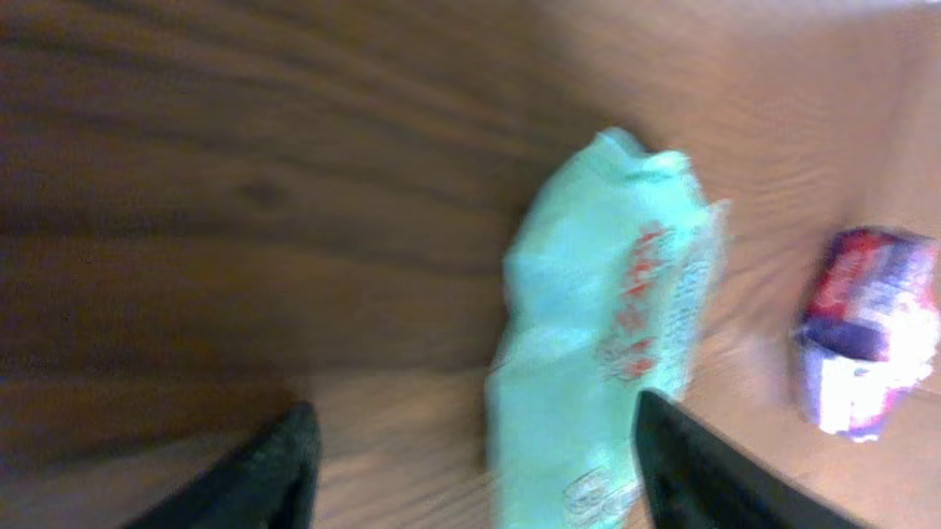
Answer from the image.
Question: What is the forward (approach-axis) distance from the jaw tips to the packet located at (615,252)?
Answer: Still 4.1 centimetres.

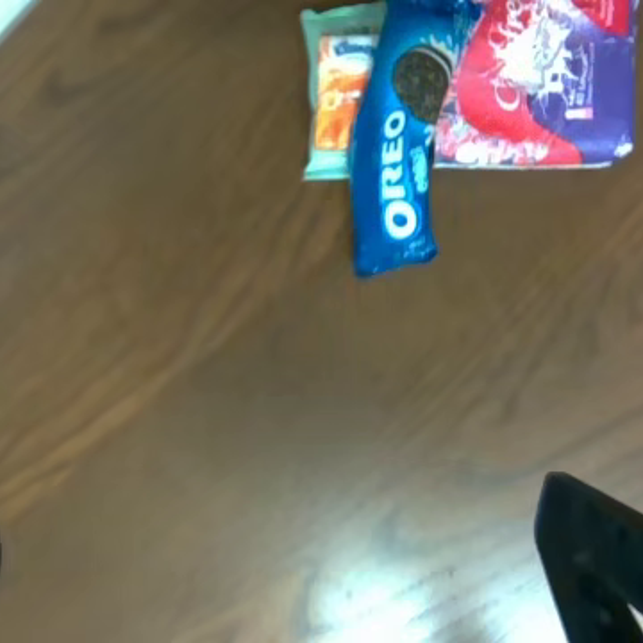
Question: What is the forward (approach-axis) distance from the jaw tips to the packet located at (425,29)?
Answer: Still 32.6 centimetres.

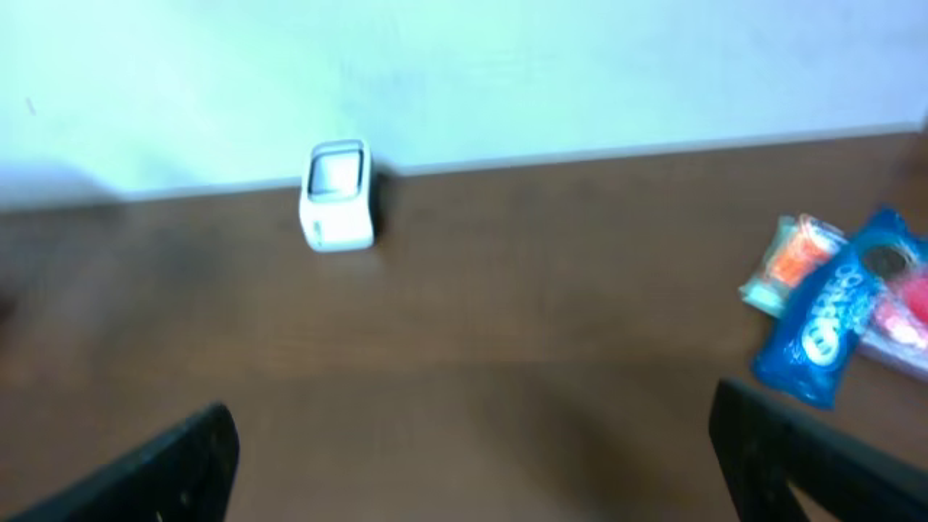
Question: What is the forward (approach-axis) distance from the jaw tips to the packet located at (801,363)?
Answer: Still 23.6 centimetres.

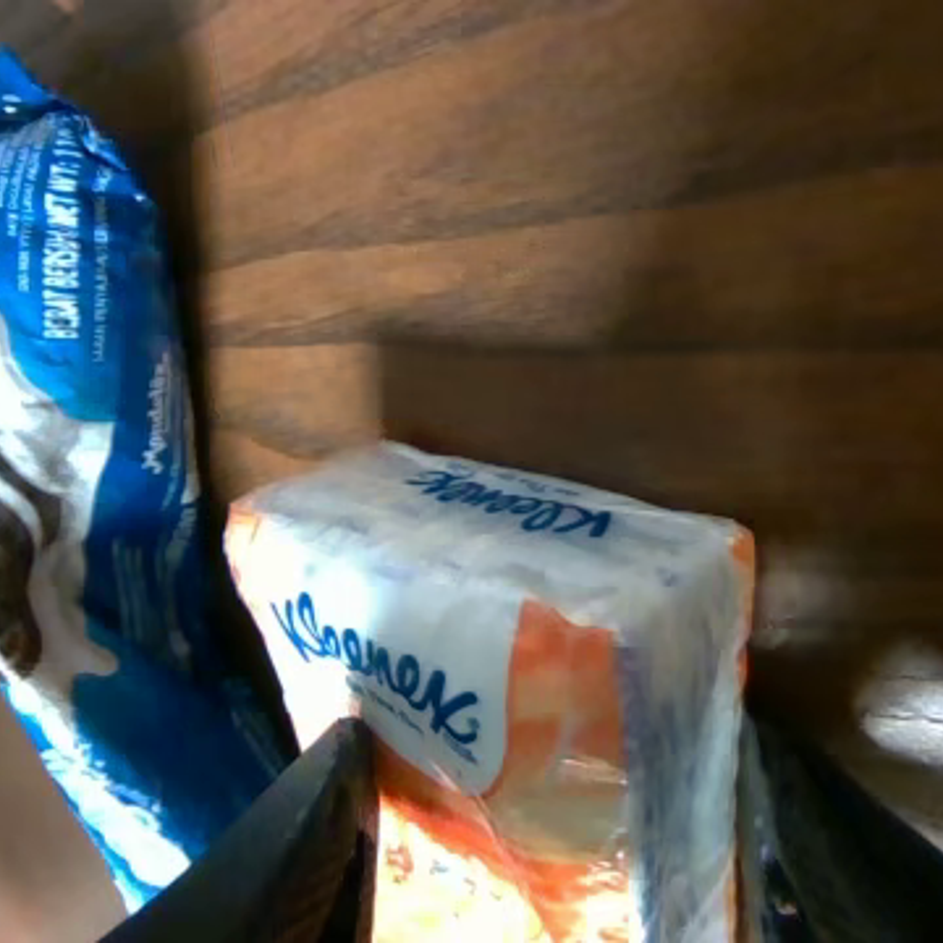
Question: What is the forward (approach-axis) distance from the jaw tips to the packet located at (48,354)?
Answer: Still 2.8 centimetres.

